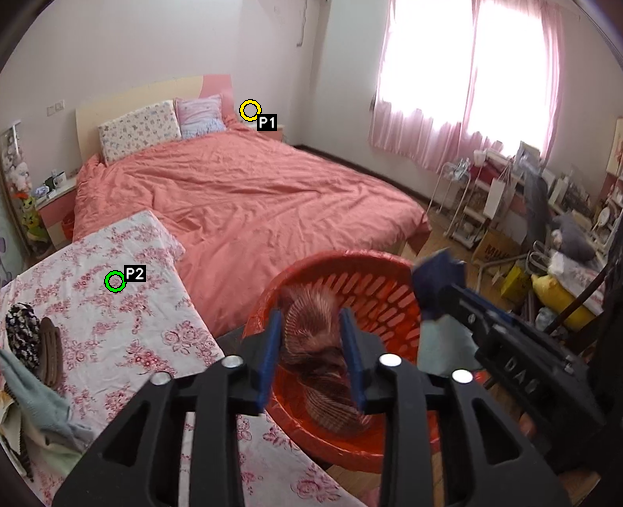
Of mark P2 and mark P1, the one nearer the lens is mark P2.
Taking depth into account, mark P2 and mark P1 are 260.1 cm apart.
